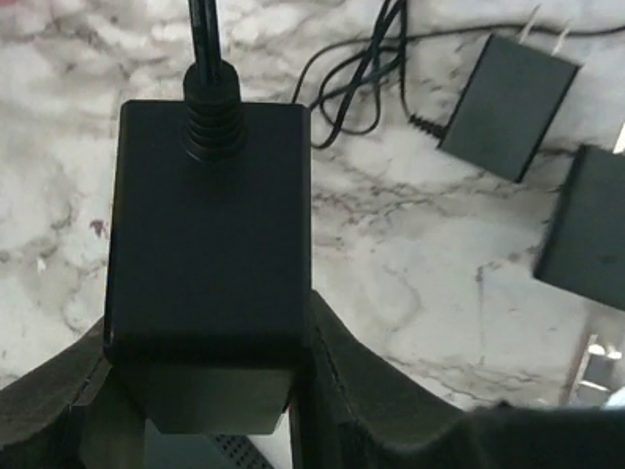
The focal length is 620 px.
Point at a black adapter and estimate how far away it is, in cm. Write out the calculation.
Position in the image: (513, 93)
Edge pixels: (480, 166), (535, 49)
Size in pixels = sqrt((535 - 480)^2 + (166 - 49)^2) = 129 px
Physical size: about 4.6 cm
Depth = focal length * physical size / size in pixels = 620 * 4.6 / 129 = 22.1 cm
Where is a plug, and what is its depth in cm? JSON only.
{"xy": [619, 209], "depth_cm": 20.1}
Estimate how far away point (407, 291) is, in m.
0.28
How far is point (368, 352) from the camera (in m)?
0.10
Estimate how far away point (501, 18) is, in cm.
25.1
